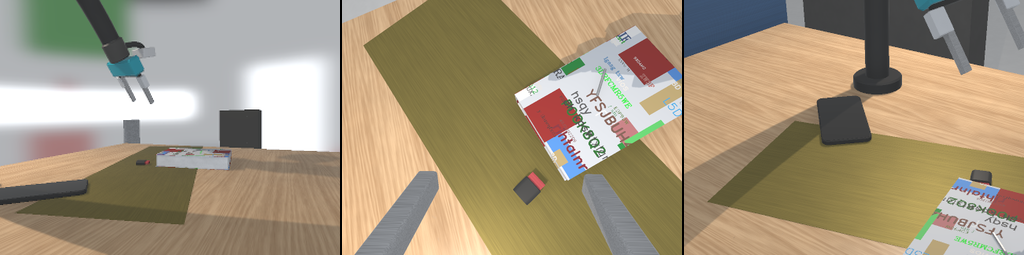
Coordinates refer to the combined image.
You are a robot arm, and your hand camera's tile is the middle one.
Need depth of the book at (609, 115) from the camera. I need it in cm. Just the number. 25.4
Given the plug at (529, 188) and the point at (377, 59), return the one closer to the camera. plug at (529, 188)
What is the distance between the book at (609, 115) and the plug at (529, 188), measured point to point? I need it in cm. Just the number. 13.4
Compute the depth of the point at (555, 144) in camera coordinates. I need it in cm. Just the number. 25.4
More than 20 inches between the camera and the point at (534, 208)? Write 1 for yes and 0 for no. 0
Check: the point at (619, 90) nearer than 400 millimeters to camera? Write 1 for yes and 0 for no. 1
